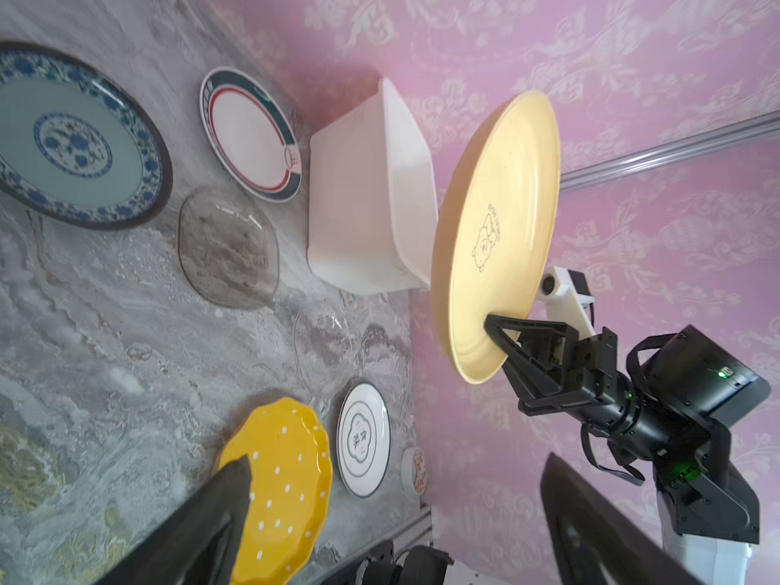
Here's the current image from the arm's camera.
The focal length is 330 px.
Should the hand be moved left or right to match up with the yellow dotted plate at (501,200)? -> Right
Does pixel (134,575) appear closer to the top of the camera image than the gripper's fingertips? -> Nope
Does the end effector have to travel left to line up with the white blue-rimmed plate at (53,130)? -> Yep
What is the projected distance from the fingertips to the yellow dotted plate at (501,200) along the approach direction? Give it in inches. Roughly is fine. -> 8 in
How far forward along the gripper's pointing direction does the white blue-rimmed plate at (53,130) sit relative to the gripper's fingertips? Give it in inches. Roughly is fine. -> 10 in
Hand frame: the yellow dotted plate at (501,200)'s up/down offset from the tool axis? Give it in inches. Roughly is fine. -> Up 1 in
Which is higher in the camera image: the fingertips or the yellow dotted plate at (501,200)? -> The yellow dotted plate at (501,200)
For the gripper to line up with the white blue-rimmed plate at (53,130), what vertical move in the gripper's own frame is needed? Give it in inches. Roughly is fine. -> Up 3 in
